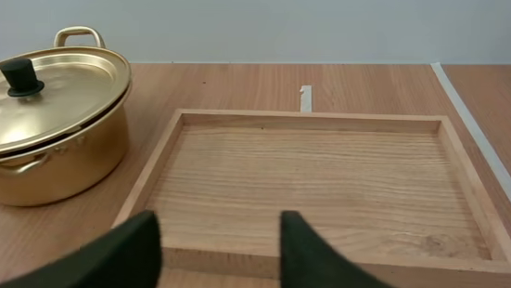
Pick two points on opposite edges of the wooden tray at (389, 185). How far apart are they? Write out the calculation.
Actual span: about 26.0 cm
Edge pixels: (137, 179), (493, 208)
Span in the image = sqrt((493 - 137)^2 + (208 - 179)^2) = 357 px
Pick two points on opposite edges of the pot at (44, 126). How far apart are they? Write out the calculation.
Actual span: about 12.1 cm
Edge pixels: (17, 57), (80, 190)
Span in the image = sqrt((80 - 17)^2 + (190 - 57)^2) = 147 px
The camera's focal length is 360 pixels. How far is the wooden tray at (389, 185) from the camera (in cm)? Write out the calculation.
Depth = focal length * actual span / span in the image = 360 * 26.0 / 357 = 26.2 cm
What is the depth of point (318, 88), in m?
0.424
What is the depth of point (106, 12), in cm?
47.0
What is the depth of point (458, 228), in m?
0.252
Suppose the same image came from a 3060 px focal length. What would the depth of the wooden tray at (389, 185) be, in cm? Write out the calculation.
Depth = focal length * actual span / span in the image = 3060 * 26.0 / 357 = 222.9 cm
